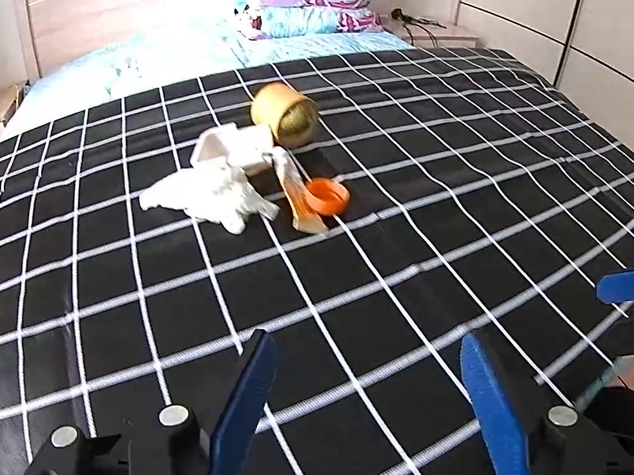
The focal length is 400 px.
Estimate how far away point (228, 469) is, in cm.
6.9
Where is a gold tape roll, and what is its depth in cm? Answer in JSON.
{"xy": [278, 106], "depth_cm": 31.2}
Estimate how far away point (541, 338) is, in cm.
23.0
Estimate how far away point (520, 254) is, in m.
0.282
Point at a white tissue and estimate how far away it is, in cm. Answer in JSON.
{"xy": [217, 193], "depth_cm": 25.9}
